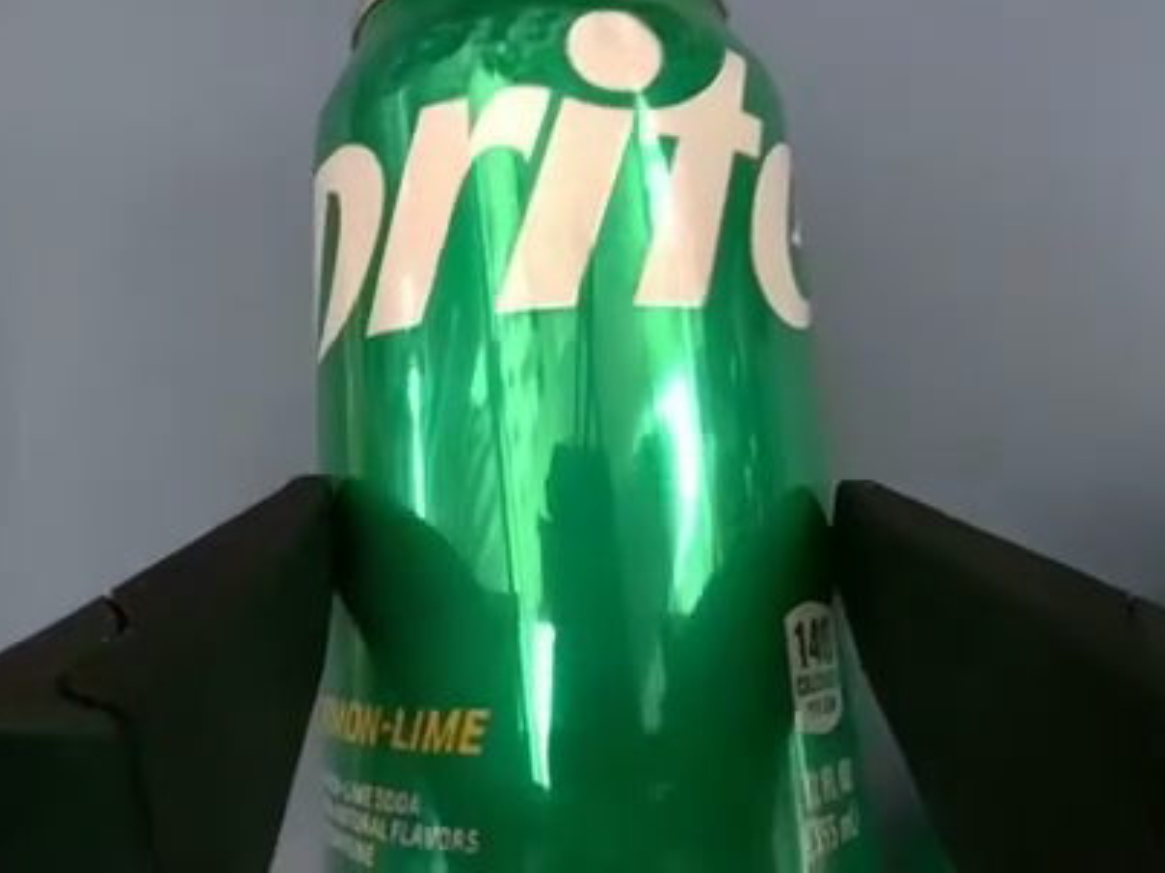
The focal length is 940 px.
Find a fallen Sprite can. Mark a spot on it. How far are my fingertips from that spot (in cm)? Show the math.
Where the fingertips would meet: pixel (589, 525), depth ~ 11.0 cm
Fallen Sprite can: pixel (565, 383), depth ~ 9.1 cm
Ahead = object depth - fingertip depth = 9.1 - 11.0 = -1.9 cm
Right of the fingertips ~ -0.4 cm
Down from the fingertips ~ -1.7 cm
Total distance = sqrt(ahead**2 + right**2 + down**2) = sqrt((-1.9)**2 + (-0.4)**2 + (-1.7)**2) = 2.6 cm
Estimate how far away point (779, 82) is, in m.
0.129
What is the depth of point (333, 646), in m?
0.103
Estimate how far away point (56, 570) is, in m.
0.128
